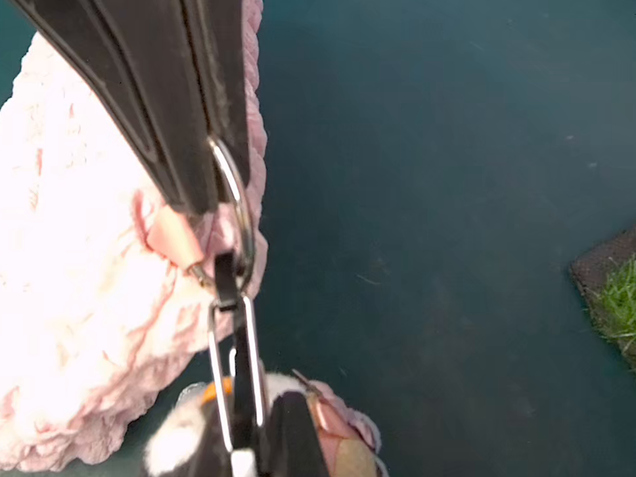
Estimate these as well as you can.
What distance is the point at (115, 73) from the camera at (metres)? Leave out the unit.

0.073

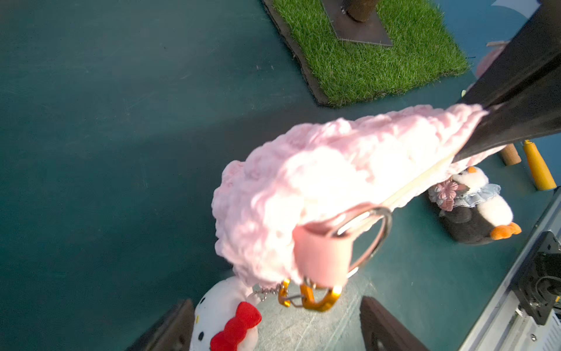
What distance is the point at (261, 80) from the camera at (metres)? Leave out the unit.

0.264

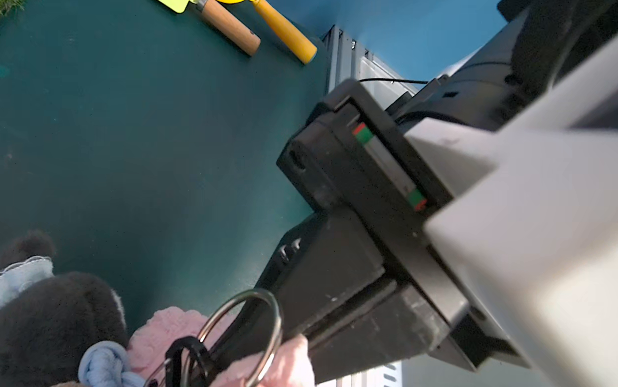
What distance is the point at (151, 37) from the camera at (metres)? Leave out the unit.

0.351

